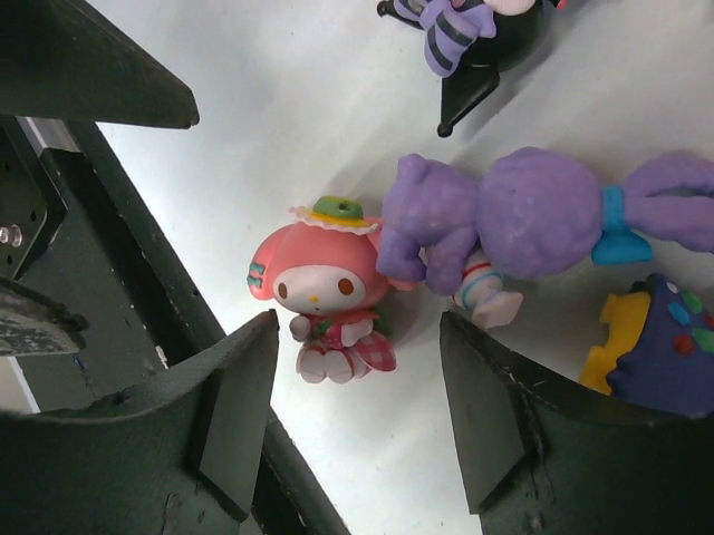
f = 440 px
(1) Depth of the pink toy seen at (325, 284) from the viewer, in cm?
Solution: 13.1 cm
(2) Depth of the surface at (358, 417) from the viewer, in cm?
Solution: 17.2 cm
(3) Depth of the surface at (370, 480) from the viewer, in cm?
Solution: 17.2 cm
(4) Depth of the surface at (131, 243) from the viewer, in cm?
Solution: 25.0 cm
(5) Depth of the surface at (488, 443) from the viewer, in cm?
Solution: 9.2 cm
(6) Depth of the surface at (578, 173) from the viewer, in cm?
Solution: 10.7 cm
